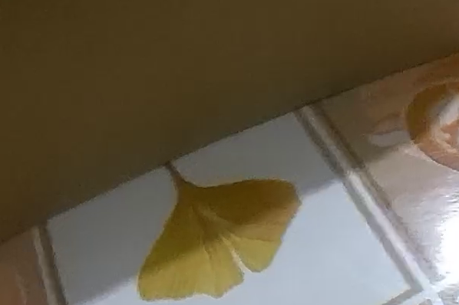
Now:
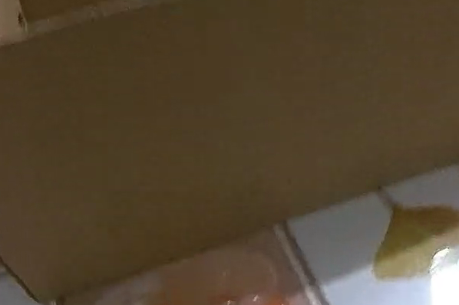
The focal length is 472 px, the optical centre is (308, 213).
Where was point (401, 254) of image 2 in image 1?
[182, 260]
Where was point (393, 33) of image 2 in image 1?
out of view
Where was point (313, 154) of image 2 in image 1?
[7, 141]
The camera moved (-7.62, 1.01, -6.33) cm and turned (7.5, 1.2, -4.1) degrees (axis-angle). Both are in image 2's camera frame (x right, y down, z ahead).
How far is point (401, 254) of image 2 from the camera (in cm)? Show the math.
Match in image 1: (182, 260)
Lens distortion: small
With the camera's turn undone = (182, 260) rotated by (-7.5, -1.2, 4.1) degrees = (163, 314)
Disparity in x = 163 − 401 = -238 px
Pixels from centre = 163 − 308 = -145 px
Depth = (focal length × move right − pixels from centre × move ahead) / disparity = (472 × (-7.62) − (-145) × (-6.33)) / (-238) = (-3596.64 − 917.85) / (-238) = -4514.49 / (-238) = 19.0 cm
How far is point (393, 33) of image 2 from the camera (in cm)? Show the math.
Match in image 1: out of view, so can't triangulate
Depth ≈ 12.8 cm
